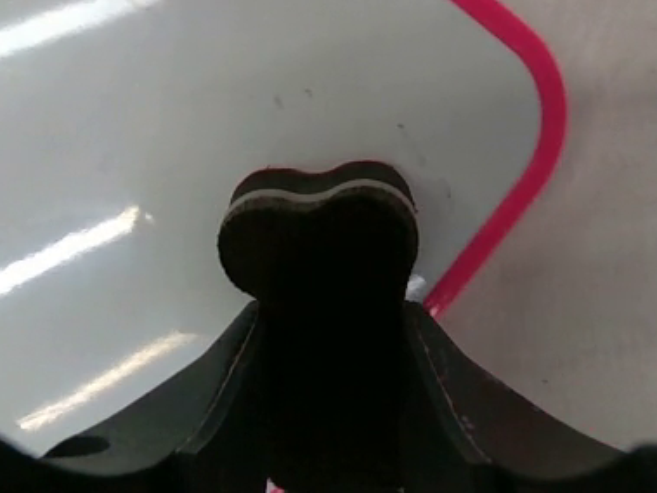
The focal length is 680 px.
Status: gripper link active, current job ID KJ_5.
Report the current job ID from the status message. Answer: The current job ID is KJ_5.
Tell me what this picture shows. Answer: A dark gripper holds a dark object with a pale stripe over a shiny whitish surface crossed by a bent pink line.
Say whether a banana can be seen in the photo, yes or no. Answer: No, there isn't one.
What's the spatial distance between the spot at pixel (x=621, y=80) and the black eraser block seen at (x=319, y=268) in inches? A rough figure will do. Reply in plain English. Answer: The spot at pixel (x=621, y=80) and the black eraser block seen at (x=319, y=268) sit about 4 in from each other.
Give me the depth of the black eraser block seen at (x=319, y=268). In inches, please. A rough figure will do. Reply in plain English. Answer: In camera coordinates, the black eraser block seen at (x=319, y=268) has a depth of 5 in.
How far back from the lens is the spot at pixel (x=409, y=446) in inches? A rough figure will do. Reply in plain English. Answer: Judging by eye, the spot at pixel (x=409, y=446) is 5 in from the camera.
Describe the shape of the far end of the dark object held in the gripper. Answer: Its far end is rounded into two lobes with a shallow dip between them.
